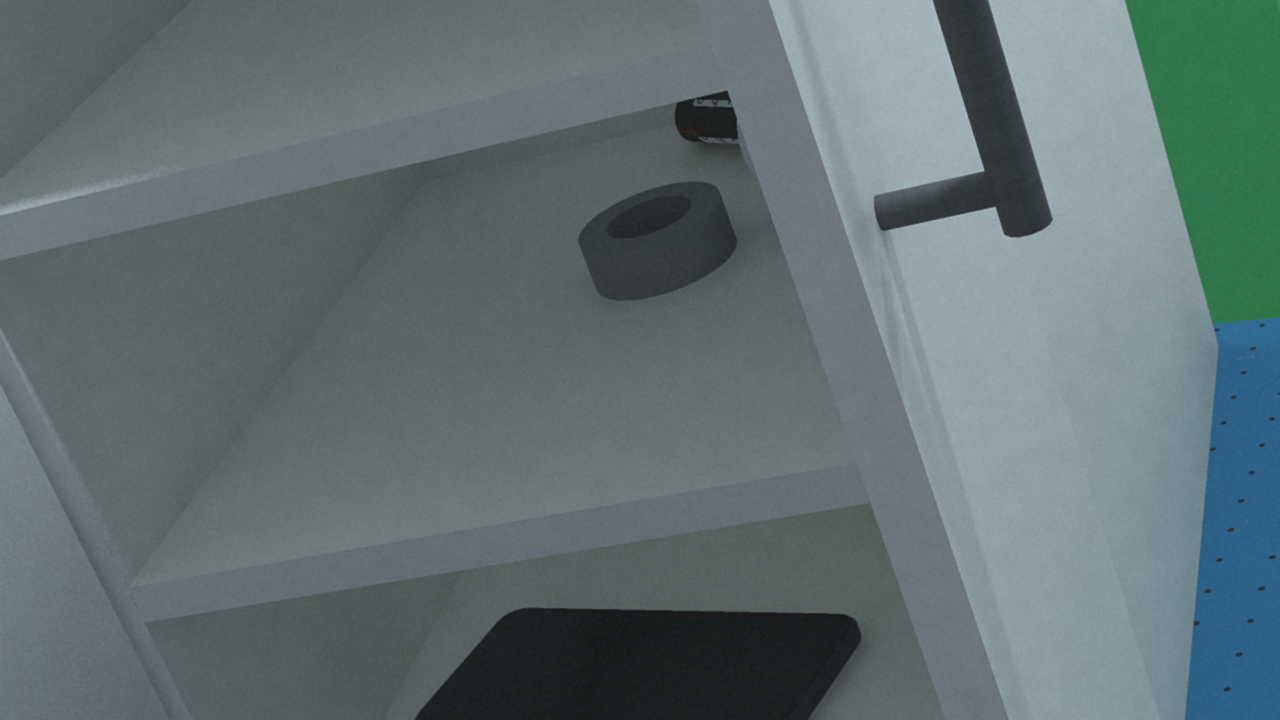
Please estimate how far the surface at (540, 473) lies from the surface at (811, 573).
19.0 centimeters
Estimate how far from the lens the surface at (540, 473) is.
77.6 centimeters
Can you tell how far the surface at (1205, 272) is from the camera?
241.3 centimeters
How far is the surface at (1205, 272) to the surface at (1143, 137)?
152.5 centimeters
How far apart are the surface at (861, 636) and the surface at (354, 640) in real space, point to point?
19.4 centimeters
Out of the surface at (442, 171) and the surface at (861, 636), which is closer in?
the surface at (861, 636)
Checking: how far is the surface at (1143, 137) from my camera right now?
93.2 centimeters
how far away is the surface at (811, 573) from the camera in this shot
93.3 centimeters
